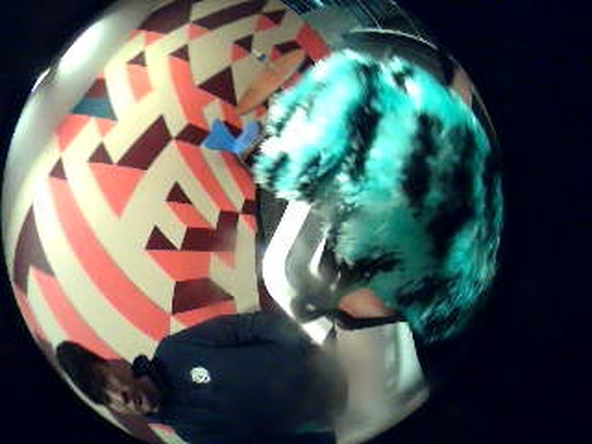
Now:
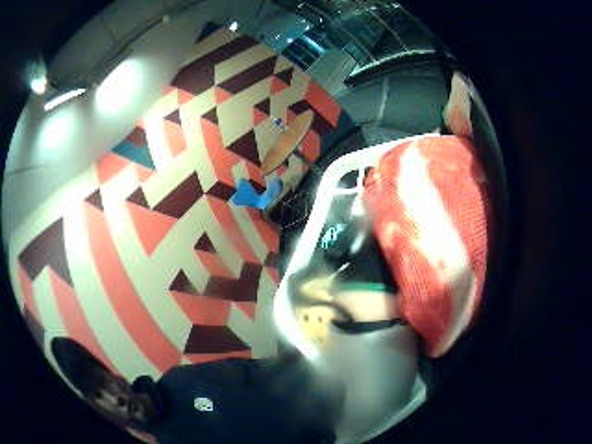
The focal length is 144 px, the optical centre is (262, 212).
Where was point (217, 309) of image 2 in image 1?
[197, 263]
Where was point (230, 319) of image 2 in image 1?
[211, 271]
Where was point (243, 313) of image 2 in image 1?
[223, 263]
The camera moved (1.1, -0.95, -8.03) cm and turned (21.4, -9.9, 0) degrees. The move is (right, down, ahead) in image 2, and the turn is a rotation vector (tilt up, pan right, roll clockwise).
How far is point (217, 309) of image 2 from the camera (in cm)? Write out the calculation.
Same point in image 1: (197, 263)
Lens distortion: too large to triangulate
Estimated depth ~ 111.7 cm
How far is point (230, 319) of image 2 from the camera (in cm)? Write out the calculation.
Same point in image 1: (211, 271)
Lens distortion: too large to triangulate
Estimated depth ~ 111.8 cm
